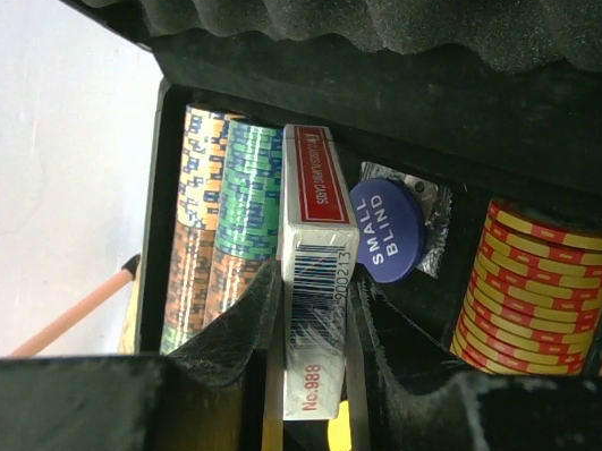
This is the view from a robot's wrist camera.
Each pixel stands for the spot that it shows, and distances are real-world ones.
pixel x=396, y=59 to pixel x=171, y=110 dist - 18 centimetres.
distance camera to pixel x=374, y=386 - 7 centimetres.
nearest pick (pixel x=160, y=115, pixel x=48, y=40) - Pixel x=160, y=115.
measured distance pixel x=154, y=266 to pixel x=537, y=125 - 26 centimetres.
farther from lens, pixel x=537, y=125 or pixel x=171, y=110 - Pixel x=171, y=110.
pixel x=154, y=266 depth from viewpoint - 32 centimetres.
viewer distance to pixel x=396, y=59 - 15 centimetres.
estimated 3D distance, pixel x=374, y=386 to pixel x=48, y=40 - 36 centimetres.
